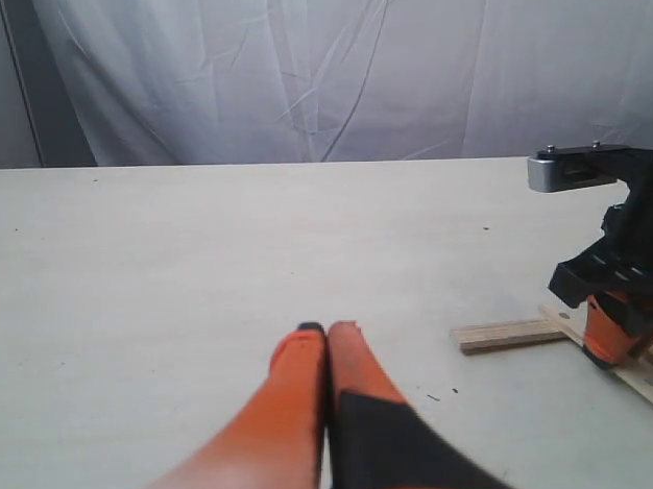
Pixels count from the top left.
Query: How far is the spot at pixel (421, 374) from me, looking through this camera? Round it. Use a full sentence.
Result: Seen from the camera, the spot at pixel (421, 374) lies at a depth of 37 centimeters.
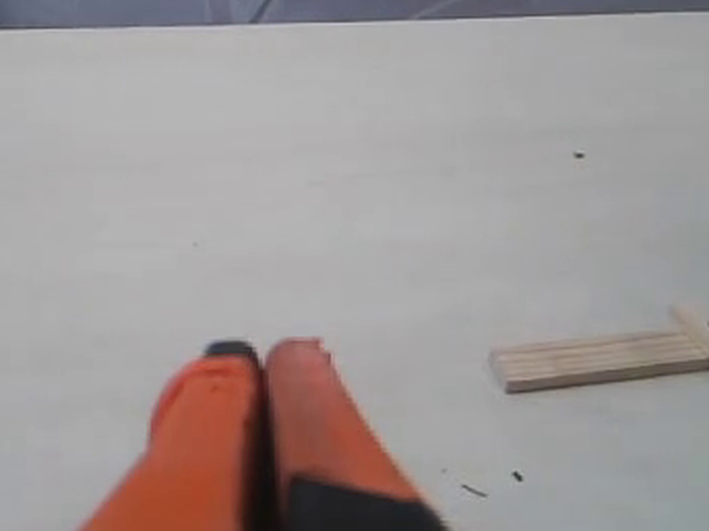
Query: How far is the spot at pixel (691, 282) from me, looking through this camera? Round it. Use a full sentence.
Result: Seen from the camera, the spot at pixel (691, 282) lies at a depth of 48 centimeters.
